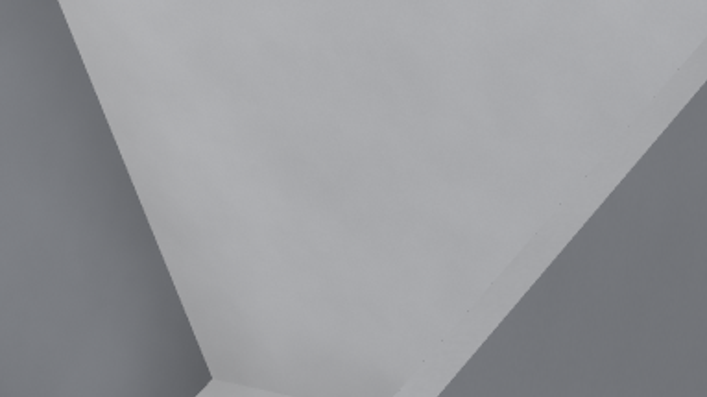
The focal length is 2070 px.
Depth reading at the surface at (198, 329)? Round it. Answer in a sentence.
The camera is 70 centimetres from the surface at (198, 329).
Depth to the surface at (501, 372), please. Round it. Tell me briefly.
Around 32 centimetres.
Tell me the distance from the viewpoint to the surface at (357, 309). Round it. Answer in a sentence.
The surface at (357, 309) sits about 64 centimetres away.
Which is more close to camera, the surface at (335, 54) or the surface at (128, 163)? Answer in a sentence.
That's the surface at (335, 54).
